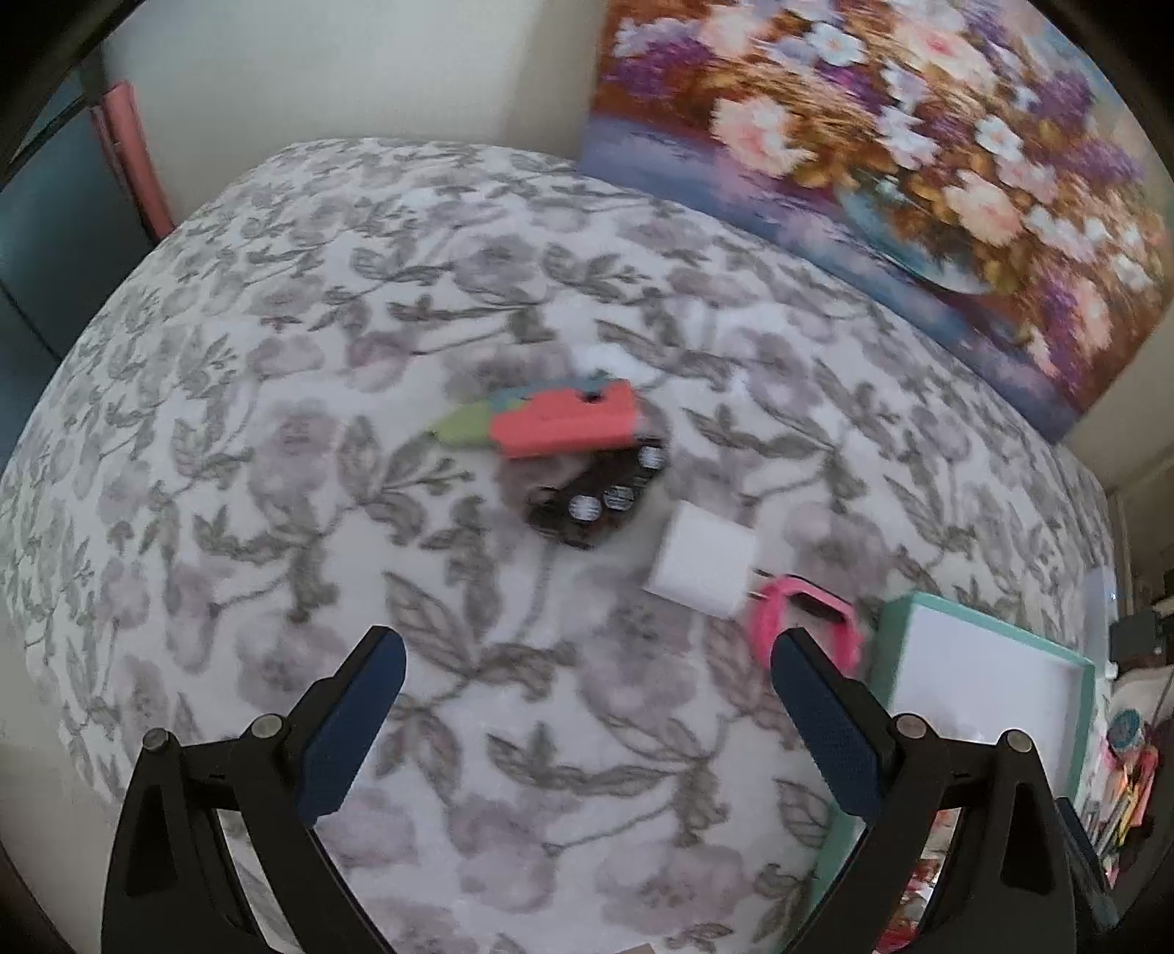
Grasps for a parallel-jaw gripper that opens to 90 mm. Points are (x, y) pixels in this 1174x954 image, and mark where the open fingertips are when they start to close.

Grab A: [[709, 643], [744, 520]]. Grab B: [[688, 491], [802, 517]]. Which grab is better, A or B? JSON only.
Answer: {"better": "A", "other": "misses"}

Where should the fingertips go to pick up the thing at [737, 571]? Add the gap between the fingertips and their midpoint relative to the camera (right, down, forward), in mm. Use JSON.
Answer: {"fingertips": [[633, 541], [756, 590]], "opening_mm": 64, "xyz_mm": [52, 29, 202]}

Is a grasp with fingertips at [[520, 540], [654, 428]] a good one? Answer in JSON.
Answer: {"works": true}

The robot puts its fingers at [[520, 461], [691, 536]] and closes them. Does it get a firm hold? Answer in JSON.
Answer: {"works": false, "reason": "slips"}

